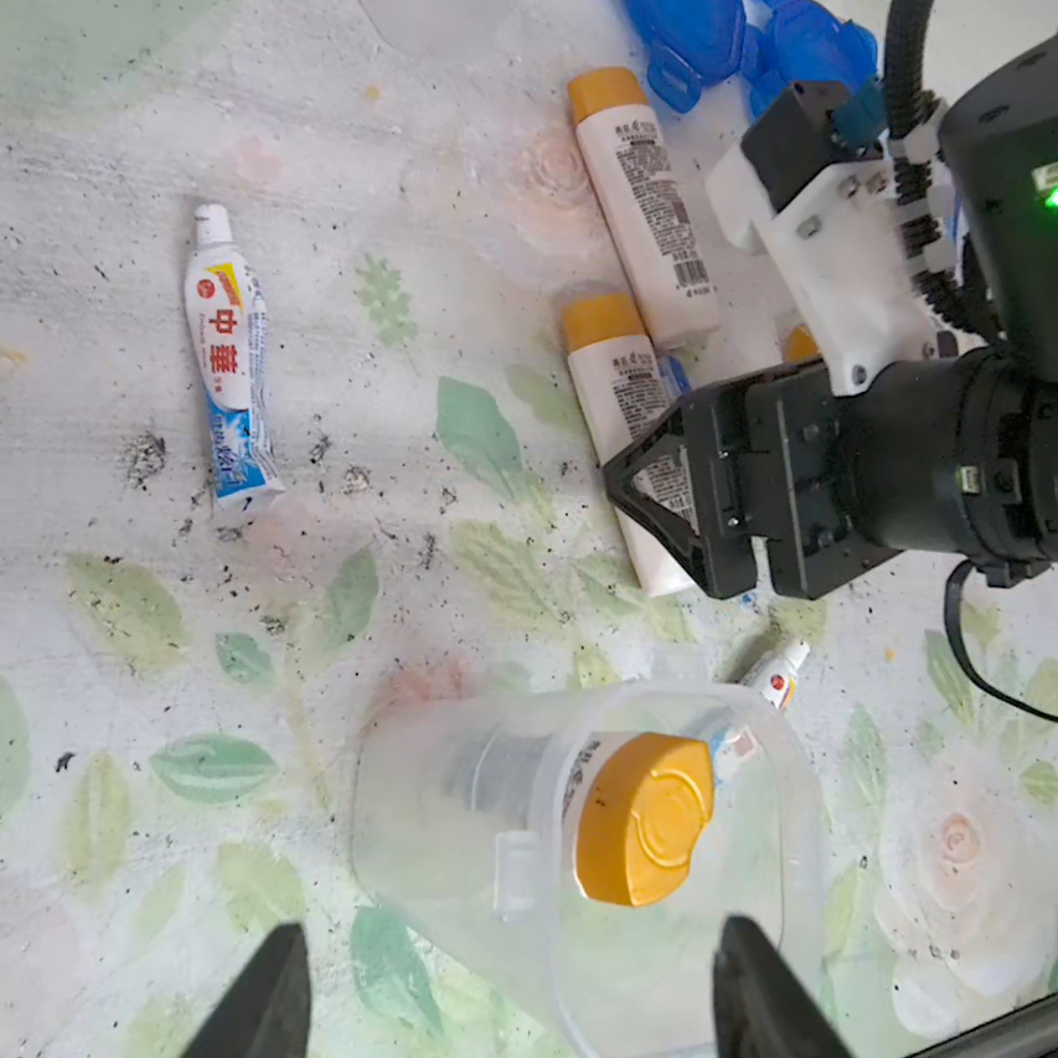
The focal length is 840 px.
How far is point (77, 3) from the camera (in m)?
0.29
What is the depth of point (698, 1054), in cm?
17.5
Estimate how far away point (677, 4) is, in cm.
42.2
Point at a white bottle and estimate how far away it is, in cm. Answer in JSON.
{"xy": [618, 134], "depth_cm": 36.7}
